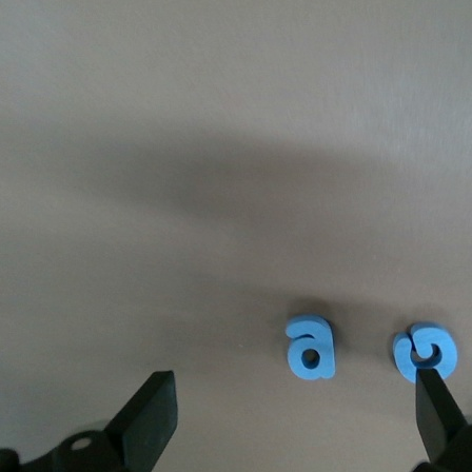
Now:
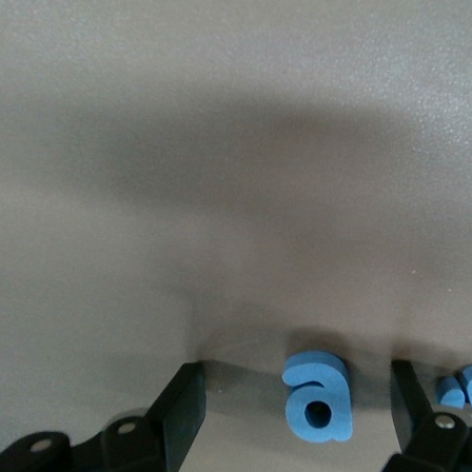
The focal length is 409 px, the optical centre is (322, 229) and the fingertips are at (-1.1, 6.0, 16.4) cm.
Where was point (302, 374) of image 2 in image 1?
[299, 329]
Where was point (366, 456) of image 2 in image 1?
[344, 390]
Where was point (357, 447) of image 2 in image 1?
[338, 383]
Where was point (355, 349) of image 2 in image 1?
[335, 311]
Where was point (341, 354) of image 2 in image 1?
[326, 316]
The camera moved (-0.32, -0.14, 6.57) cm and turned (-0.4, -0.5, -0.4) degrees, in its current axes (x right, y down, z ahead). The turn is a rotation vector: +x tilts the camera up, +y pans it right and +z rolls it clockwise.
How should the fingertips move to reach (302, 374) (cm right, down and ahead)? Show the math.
In image 1: (299, 329)
Lens distortion: small
With the camera's turn undone = (299, 329) rotated by (0.4, 0.5, 0.4) degrees = (302, 326)
Shift in y = 326 - 374 = -48 px
Pixels from centre = 326 - 229 = 97 px
Depth = (focal length * move down - pixels from centre * move ahead) / shift = (409 * (-0.14) - 97 * 6.57) / (-48) = (-57.26 - 637.29) / (-48) = -694.55 / (-48) = 14.5 cm
Right of the camera = (x - centre x) * depth / focal length = (302 - 322) * 14.5 / 409 = -0.7 cm
Down from the camera = (y - centre y) * depth / focal length = (374 - 229) * 14.5 / 409 = 5.1 cm
Offset = (right, down, depth) - fingertips = (-0.7, 5.1, 14.5) - (-1.1, 6.0, 16.4) = (0.4, -0.9, -1.9) cm
Would the fingertips close on that exact spot? maybe
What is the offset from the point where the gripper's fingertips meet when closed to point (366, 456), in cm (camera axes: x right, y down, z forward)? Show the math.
In image 1: (344, 390)
Lens distortion: small
With the camera's turn undone = (344, 390) rotated by (0.4, 0.5, 0.4) degrees = (346, 387)
Shift in y = 387 - 456 = -69 px
Pixels from centre = 387 - 229 = 158 px
Depth = (focal length * move down - pixels from centre * move ahead) / shift = (409 * (-0.14) - 158 * 6.57) / (-69) = (-57.26 - 1038.06) / (-69) = -1095.32 / (-69) = 15.9 cm
Right of the camera = (x - centre x) * depth / focal length = (366 - 322) * 15.9 / 409 = 1.7 cm
Down from the camera = (y - centre y) * depth / focal length = (456 - 229) * 15.9 / 409 = 8.8 cm
Offset = (right, down, depth) - fingertips = (1.7, 8.8, 15.9) - (-1.1, 6.0, 16.4) = (2.8, 2.8, -0.5) cm
Would the fingertips close on that exact spot? no
